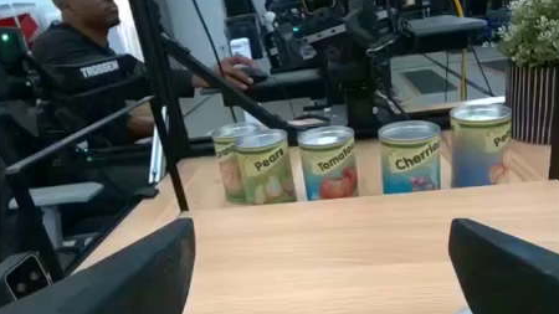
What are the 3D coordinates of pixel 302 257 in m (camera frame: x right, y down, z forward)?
(0.020, 0.088, 0.349)

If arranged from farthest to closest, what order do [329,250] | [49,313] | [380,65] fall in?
[380,65] > [329,250] > [49,313]

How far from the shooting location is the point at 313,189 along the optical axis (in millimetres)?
479

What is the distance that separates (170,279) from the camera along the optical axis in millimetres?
89

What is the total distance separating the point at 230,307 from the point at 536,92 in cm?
52.6

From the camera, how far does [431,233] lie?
1.149ft

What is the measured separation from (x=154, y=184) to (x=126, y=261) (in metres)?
0.639

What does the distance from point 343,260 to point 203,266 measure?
12.5 centimetres

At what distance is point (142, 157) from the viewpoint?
82.2cm

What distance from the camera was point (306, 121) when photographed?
2.631 ft

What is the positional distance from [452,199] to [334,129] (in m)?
0.160

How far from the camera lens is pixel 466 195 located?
0.402 metres

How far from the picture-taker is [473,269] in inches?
3.66

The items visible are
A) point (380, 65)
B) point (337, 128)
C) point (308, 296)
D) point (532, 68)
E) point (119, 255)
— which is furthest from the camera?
point (380, 65)

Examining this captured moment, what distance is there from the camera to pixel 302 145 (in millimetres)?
467

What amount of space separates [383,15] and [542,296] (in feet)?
1.805

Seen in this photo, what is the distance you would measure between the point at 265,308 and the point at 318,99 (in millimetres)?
598

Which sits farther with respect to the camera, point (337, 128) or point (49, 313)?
point (337, 128)

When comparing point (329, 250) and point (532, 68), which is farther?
point (532, 68)

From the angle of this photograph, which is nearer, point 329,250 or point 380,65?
point 329,250

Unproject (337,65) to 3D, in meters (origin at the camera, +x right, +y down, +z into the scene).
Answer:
(0.098, -0.155, 0.681)

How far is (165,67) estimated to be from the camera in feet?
2.333

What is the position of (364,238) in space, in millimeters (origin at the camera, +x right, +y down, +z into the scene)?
(77, 74, 361)
